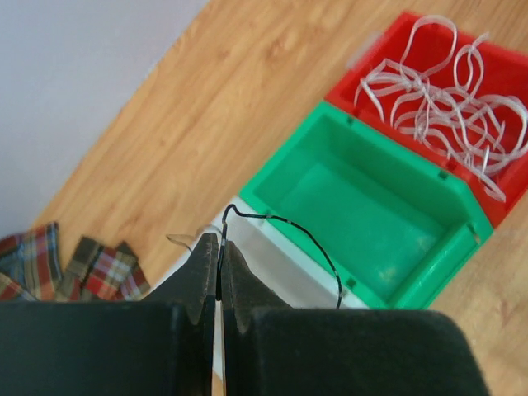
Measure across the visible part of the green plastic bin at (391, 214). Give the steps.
True size ≈ 18.0 cm
Edges: (290, 138), (453, 275)
Apparent size = √((453 - 290)² + (275 - 138)²) = 213 px
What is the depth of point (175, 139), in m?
0.47
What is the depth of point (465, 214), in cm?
28.8
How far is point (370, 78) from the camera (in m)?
0.33
